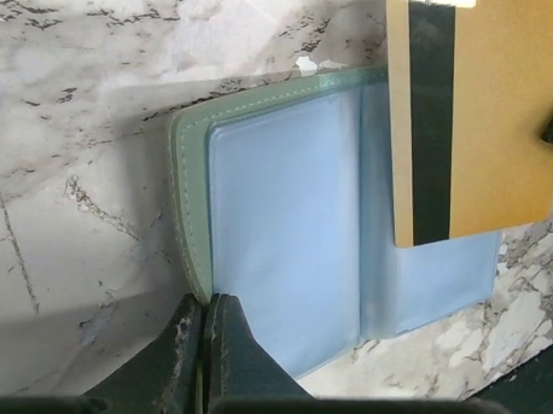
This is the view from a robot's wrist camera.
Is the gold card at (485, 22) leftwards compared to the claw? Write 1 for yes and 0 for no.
0
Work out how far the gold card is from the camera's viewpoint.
The depth is 141 mm.
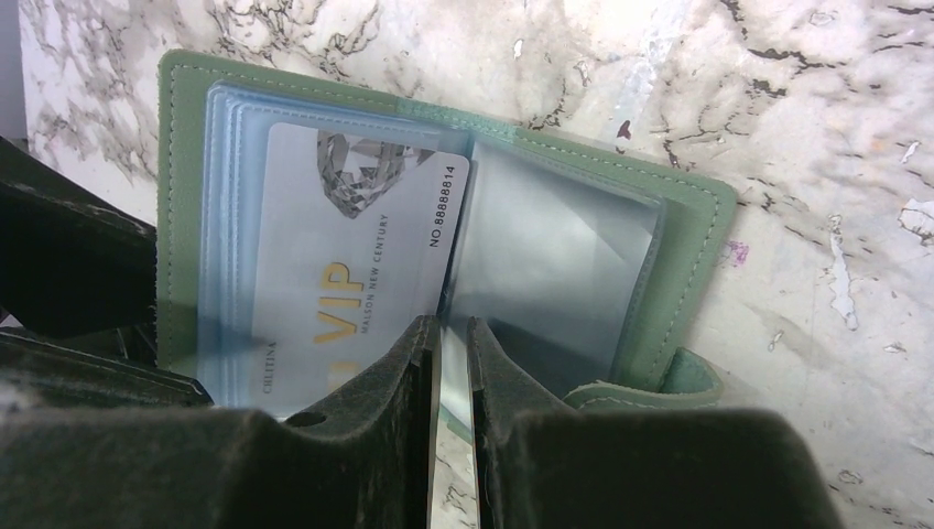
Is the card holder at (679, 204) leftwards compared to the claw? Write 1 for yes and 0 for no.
0
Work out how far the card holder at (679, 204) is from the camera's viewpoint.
The depth is 112 mm.
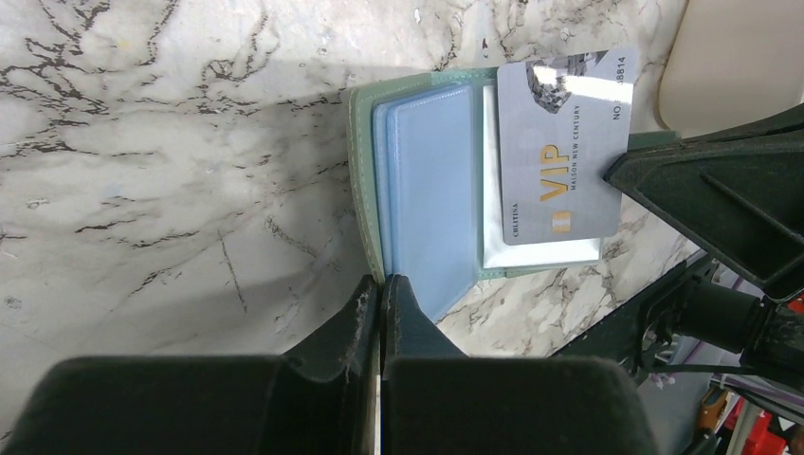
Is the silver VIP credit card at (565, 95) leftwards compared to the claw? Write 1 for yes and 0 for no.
0
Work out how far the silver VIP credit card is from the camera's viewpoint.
The depth is 166 mm.
